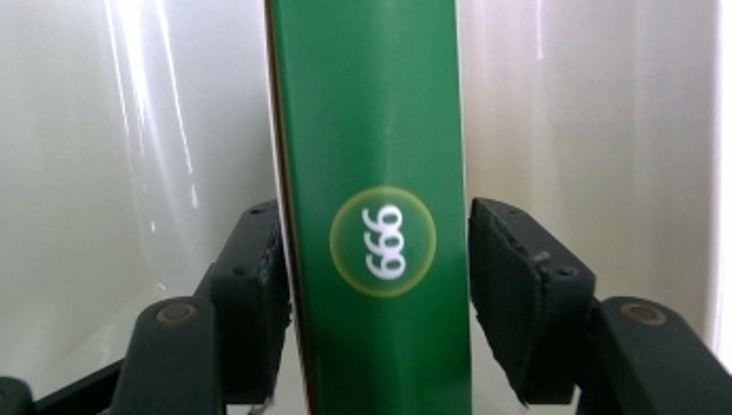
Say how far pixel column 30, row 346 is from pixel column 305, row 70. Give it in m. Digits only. 0.215
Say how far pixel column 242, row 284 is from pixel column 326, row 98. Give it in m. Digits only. 0.032
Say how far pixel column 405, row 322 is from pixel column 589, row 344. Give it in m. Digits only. 0.029
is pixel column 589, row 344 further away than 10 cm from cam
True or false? false
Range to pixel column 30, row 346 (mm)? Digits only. 202
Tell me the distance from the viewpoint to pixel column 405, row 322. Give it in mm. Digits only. 74
